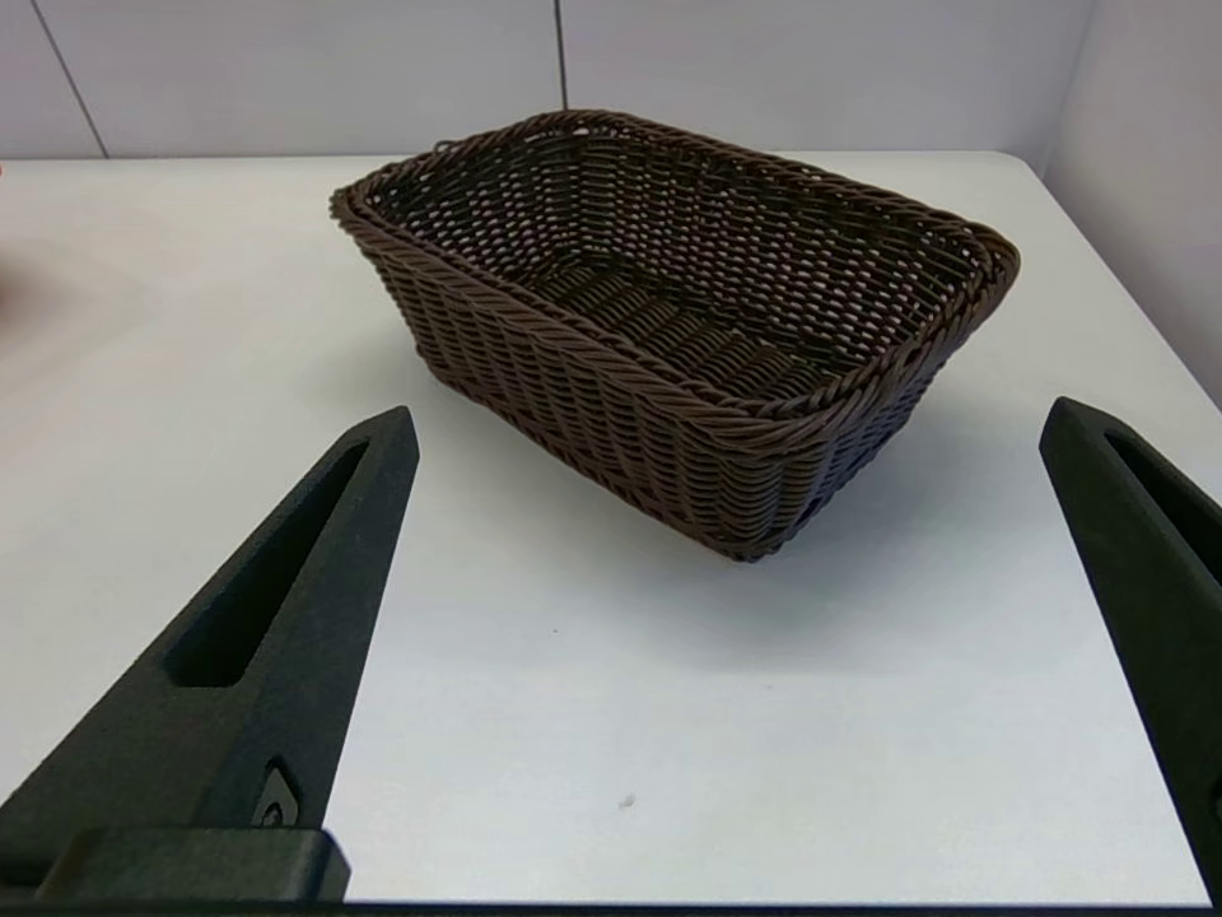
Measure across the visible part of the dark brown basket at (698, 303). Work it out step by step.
True size ≈ 21.0 cm
Edge pixels: (543, 445), (731, 145)
Apparent size = √((731 - 543)² + (445 - 145)²) = 354 px
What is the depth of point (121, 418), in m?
0.49
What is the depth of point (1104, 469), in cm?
10.9
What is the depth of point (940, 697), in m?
0.34
